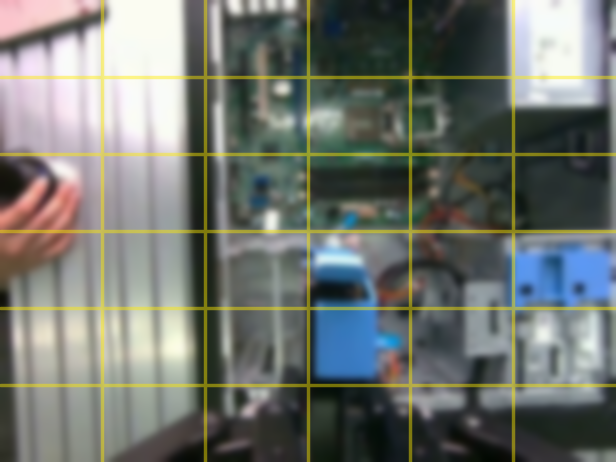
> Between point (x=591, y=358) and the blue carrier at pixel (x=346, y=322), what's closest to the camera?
The blue carrier at pixel (x=346, y=322)
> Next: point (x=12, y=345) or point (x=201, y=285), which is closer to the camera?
Point (x=201, y=285)
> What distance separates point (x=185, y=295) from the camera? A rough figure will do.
46 cm
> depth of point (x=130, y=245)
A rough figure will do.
46 cm
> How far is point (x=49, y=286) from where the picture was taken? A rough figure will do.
46 cm
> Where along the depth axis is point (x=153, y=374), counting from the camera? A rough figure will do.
47 cm
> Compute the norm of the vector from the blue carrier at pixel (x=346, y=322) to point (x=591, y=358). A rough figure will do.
30 cm
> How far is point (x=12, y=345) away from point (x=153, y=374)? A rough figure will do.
18 cm
